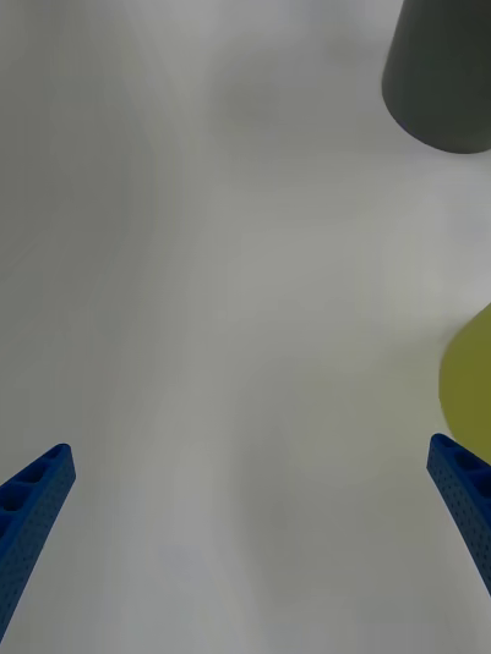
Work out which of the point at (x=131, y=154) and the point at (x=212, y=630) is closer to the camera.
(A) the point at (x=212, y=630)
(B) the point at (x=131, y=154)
(A)
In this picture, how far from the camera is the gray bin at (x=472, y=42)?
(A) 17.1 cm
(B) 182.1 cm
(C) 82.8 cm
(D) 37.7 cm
(D)
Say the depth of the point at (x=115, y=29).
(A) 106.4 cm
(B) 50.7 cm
(B)
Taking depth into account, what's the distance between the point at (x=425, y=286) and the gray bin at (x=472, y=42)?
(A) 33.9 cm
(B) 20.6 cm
(B)
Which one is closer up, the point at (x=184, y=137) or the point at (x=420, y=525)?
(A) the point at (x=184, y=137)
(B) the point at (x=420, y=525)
(B)
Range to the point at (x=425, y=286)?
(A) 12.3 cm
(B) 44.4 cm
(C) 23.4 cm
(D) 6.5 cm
(B)
